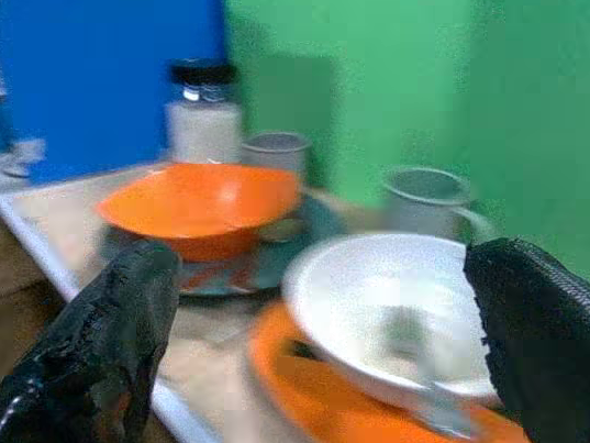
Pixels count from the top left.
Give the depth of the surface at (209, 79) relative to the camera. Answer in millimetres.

599mm

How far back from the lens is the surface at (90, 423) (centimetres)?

6.3cm

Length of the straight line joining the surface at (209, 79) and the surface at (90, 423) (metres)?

0.586m

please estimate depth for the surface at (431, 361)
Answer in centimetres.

29.1cm

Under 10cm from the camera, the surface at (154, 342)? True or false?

True

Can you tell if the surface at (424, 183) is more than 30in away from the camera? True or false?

False

